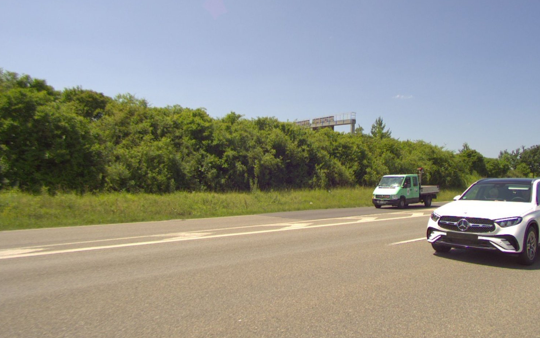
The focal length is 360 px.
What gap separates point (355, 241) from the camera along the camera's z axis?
29.8 ft

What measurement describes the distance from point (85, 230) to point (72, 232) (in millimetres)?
452

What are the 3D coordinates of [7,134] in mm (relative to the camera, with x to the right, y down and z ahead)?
(-13281, -1664, 19091)

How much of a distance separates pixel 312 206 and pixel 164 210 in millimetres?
8346

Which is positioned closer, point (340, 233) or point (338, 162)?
point (340, 233)

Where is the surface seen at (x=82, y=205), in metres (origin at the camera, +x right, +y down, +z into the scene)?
(-8.30, 1.58, 16.43)

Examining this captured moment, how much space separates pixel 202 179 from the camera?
24.2 metres

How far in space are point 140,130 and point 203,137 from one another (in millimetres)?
4176

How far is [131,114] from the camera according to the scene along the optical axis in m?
25.0

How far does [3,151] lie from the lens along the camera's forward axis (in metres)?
18.7

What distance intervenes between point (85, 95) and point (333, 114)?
39042mm

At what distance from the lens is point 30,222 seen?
41.1ft

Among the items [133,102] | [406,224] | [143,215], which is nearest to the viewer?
[406,224]

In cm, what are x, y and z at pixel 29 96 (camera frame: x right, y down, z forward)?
(-1195, -347, 1879)

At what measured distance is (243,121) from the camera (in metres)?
30.0

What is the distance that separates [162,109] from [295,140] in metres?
10.6

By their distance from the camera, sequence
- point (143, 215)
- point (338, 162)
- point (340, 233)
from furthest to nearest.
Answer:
1. point (338, 162)
2. point (143, 215)
3. point (340, 233)

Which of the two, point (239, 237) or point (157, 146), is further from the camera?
point (157, 146)

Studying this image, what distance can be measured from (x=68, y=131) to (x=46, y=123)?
101 cm

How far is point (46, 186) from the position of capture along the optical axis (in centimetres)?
1826

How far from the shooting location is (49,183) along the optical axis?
61.1ft

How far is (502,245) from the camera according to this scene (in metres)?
6.47

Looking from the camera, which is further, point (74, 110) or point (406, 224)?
point (74, 110)
